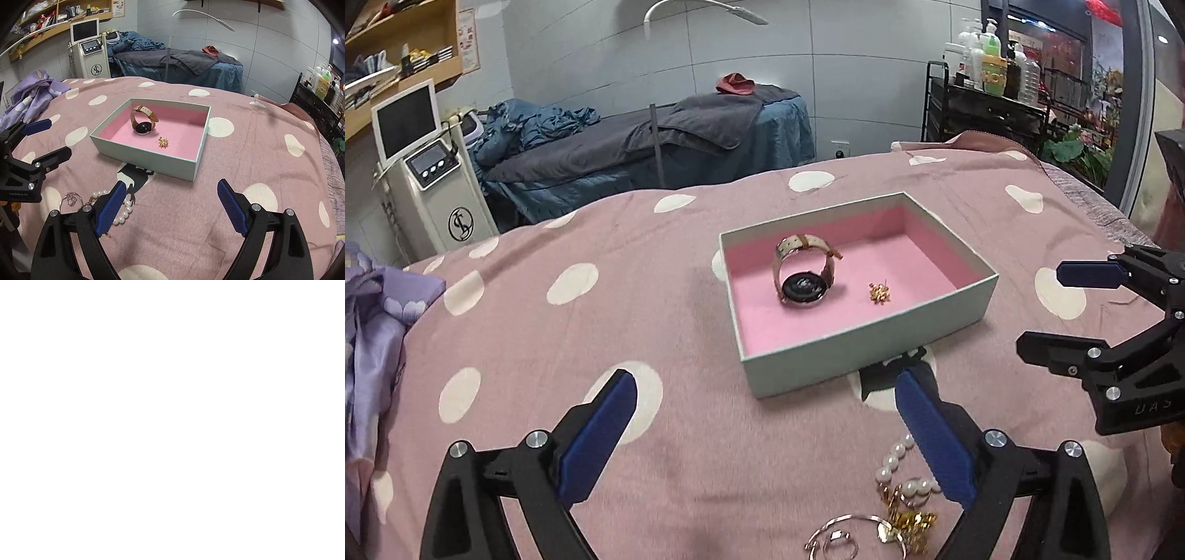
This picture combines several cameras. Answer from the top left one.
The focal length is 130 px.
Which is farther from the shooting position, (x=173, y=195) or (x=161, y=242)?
(x=173, y=195)

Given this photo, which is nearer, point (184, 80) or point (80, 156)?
point (80, 156)

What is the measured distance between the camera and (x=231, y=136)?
0.834 ft

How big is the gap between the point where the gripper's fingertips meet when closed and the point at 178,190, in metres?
0.063

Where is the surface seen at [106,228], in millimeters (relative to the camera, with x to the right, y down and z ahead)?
(-43, 53, 65)

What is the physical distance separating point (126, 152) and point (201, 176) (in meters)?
0.124

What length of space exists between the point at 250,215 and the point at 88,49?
1610mm

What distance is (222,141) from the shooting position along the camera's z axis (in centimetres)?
24.8

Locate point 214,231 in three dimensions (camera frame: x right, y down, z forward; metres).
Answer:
(0.053, 0.108, 0.133)

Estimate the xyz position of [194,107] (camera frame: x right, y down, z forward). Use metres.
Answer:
(0.047, -0.079, 0.267)

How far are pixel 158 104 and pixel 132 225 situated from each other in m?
0.249

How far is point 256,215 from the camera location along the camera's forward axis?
0.060m

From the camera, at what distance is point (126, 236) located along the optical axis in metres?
0.134

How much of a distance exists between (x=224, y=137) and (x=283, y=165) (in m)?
0.136

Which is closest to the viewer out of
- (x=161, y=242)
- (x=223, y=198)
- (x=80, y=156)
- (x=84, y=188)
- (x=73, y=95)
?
(x=223, y=198)

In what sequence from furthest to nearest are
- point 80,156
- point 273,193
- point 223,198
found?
point 80,156
point 273,193
point 223,198

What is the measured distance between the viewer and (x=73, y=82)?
578 mm

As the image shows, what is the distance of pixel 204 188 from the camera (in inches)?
7.15

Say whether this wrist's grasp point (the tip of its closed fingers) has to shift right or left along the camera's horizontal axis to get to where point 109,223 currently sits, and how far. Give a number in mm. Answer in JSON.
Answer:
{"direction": "left", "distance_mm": 44}

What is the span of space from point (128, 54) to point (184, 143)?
157.3 centimetres

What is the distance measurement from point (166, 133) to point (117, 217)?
18.7 centimetres

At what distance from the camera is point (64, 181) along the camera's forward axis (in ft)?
0.594

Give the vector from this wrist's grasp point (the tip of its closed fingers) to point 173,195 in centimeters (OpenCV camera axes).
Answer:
(0.0, 3.5, 4.9)

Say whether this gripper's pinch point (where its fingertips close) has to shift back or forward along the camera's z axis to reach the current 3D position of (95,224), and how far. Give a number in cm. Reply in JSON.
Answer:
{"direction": "back", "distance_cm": 7.1}

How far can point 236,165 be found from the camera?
0.668ft

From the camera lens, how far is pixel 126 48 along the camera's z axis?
1.401 metres
